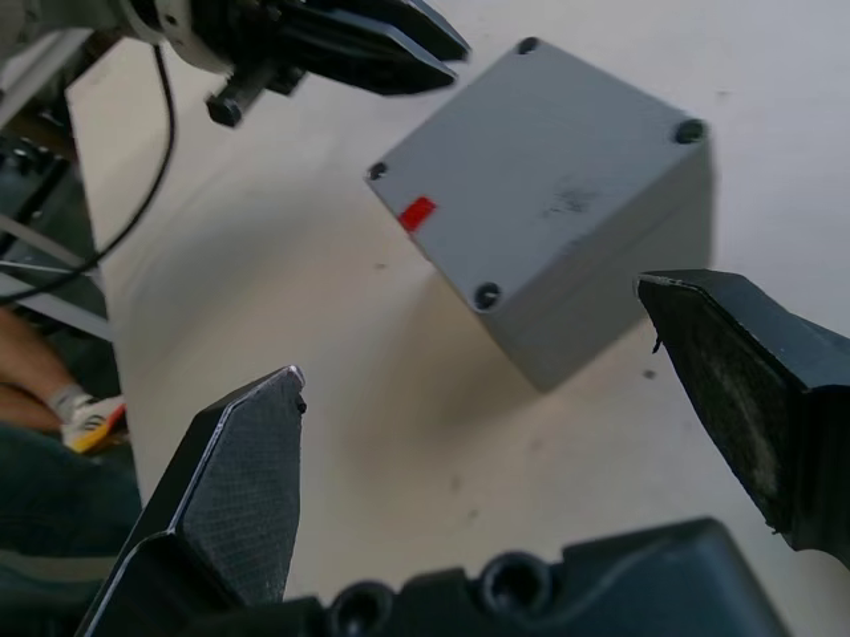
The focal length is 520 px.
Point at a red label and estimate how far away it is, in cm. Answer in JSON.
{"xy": [423, 206], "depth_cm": 15.8}
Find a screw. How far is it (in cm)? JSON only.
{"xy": [692, 129], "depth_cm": 12.8}
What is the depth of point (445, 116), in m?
0.170
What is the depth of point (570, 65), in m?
0.157
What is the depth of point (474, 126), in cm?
16.4
